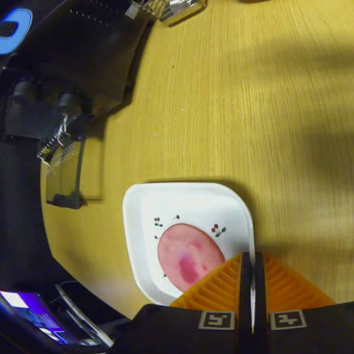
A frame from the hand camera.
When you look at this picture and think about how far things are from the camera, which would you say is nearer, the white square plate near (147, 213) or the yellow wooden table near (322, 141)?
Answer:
Measured from the camera, the closer of the white square plate near (147, 213) and the yellow wooden table near (322, 141) is the yellow wooden table.
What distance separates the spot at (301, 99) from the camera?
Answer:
The spot at (301, 99) sits 11.7 cm from the camera.
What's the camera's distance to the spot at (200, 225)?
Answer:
The range from the camera to the spot at (200, 225) is 17.2 cm.
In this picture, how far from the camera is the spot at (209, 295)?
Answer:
The spot at (209, 295) has a depth from the camera of 9.1 cm.
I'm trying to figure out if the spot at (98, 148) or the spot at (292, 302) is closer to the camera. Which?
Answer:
In the comparison between the spot at (98, 148) and the spot at (292, 302), the closer to the camera is the spot at (292, 302).
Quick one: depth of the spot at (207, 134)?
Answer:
Along the camera's viewing axis, the spot at (207, 134) is 17.6 cm out.
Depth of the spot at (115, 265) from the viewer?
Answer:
Relative to the camera, the spot at (115, 265) sits at a depth of 32.3 cm.
